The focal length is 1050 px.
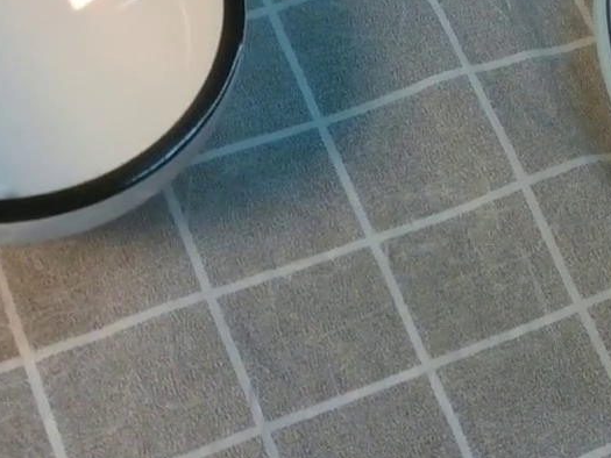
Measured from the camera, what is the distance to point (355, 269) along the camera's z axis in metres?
0.291

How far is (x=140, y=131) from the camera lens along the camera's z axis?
0.826 ft

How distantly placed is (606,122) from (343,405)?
0.123 metres

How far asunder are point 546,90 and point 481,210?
0.047 metres

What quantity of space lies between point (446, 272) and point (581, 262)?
0.040 m

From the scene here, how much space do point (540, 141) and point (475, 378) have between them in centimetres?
7.6

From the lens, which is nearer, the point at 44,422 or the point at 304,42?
the point at 44,422

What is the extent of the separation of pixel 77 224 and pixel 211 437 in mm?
66

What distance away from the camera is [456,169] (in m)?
0.306

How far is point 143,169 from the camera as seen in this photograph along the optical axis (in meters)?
0.238

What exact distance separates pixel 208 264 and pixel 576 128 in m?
0.119

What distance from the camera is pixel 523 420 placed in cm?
27.9

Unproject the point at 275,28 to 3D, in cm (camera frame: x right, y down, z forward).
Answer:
(-0.9, -5.9, 31.7)

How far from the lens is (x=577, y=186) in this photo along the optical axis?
11.97 inches

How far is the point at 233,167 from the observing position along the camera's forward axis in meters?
0.299

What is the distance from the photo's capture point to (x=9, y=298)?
27.9 centimetres

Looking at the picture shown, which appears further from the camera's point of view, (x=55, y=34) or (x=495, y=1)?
(x=495, y=1)

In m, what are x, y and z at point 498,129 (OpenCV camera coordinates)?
(0.057, -0.030, 0.310)

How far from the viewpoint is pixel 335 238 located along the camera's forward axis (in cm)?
29.4

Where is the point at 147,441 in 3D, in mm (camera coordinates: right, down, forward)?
(-40, 54, 267)

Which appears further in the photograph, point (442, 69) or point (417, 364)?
point (442, 69)
